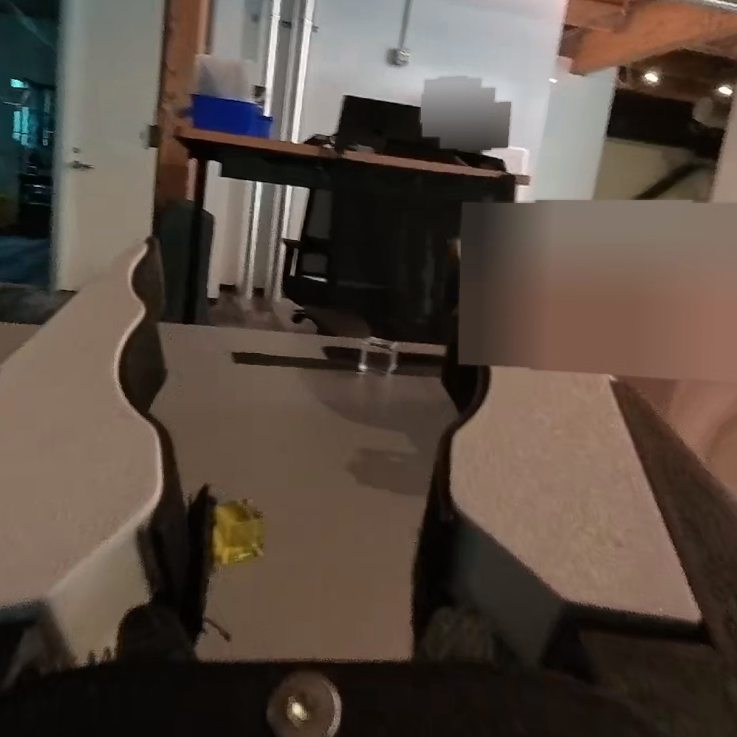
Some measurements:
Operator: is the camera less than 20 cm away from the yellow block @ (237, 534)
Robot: No
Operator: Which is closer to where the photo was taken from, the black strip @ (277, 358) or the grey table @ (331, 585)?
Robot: grey table
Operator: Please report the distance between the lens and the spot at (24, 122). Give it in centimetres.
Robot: 403
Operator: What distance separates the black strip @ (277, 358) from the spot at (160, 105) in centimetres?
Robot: 240
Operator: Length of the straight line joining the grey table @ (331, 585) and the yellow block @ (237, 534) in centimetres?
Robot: 7
